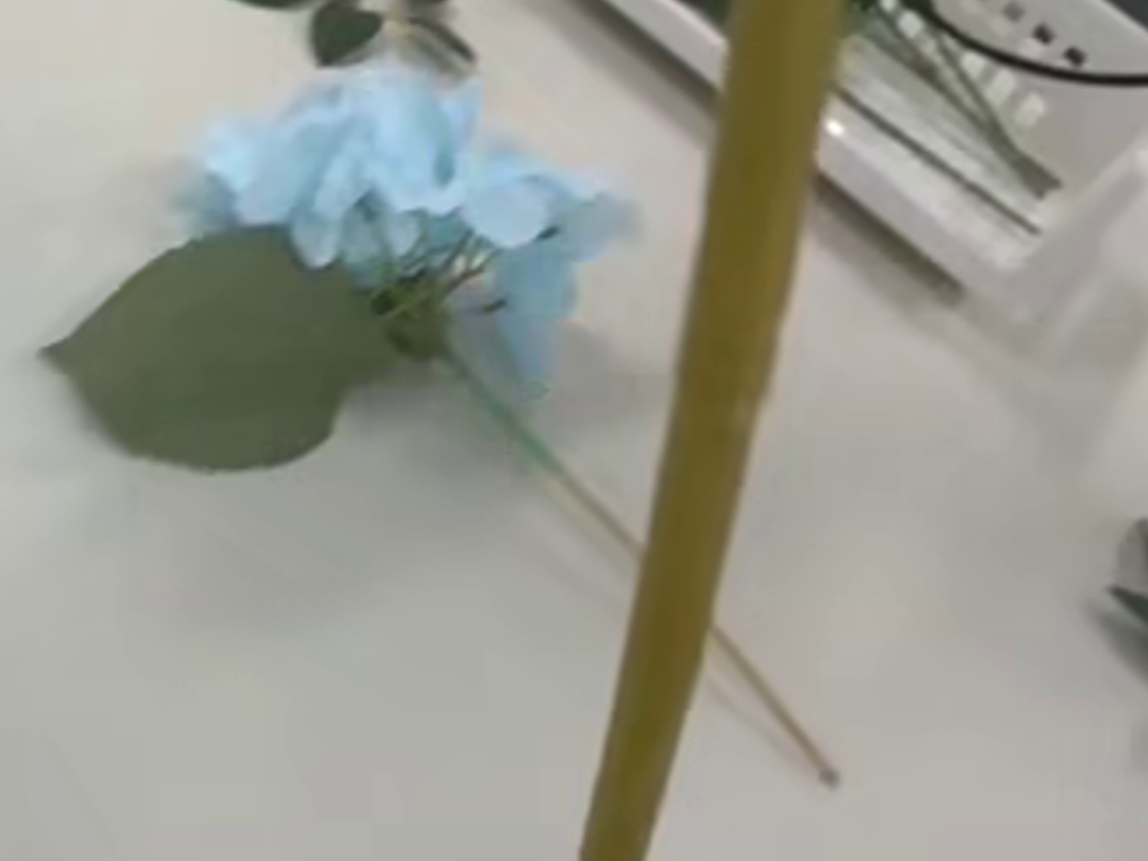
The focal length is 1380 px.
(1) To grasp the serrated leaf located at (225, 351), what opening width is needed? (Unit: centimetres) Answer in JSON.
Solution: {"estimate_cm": 8.4}
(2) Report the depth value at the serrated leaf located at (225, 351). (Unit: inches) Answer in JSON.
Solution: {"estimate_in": 17.3}
